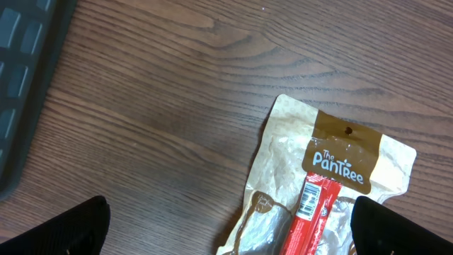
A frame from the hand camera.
**Question:** As the wrist camera sees it, which direction, right or left, takes the gripper away from contact with the barcode at pixel column 312, row 190?
A: right B: left
**Answer:** B: left

**Question:** Is the barcode at pixel column 312, row 190 lost if only the left half of the frame is kept?
A: no B: yes
**Answer:** B: yes

**Question:** Which half of the frame is the better place to drop a tool that must not touch the packet at pixel column 326, row 146, right or left?
A: left B: right
**Answer:** A: left

